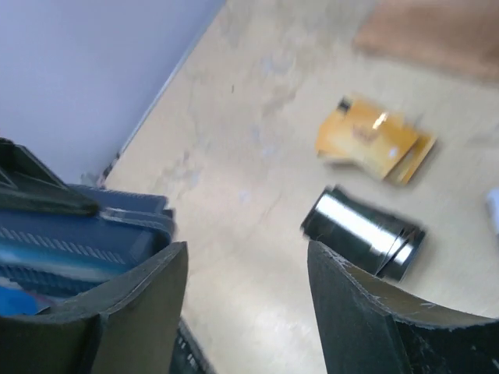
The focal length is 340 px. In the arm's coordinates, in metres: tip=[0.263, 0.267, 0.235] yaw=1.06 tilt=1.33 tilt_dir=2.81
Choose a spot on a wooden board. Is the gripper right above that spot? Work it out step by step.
Wooden board: pixel (479, 38)
Spot straight below the gripper: (390, 306)
Offset right in the image ≈ 0.138 m
Offset up in the image ≈ 0.246 m
Image right, in the arm's axes = (cos(yaw), sin(yaw)) = (cos(1.06), sin(1.06)) = (0.489, 0.872)
Image up, in the arm's axes = (-sin(yaw), cos(yaw)) = (-0.872, 0.489)
Move = offset right × image right + offset up × image up = 0.138 × (0.489, 0.872) + 0.246 × (-0.872, 0.489) = (-0.147, 0.241) m
Goal = tip + move = (0.263, 0.267) + (-0.147, 0.241) = (0.116, 0.508) m
Distance to move = √((-0.147)² + 0.241²) = 0.282 m
Lined up (within 0.02 m)? 0.282 ≥ 0.02, so no
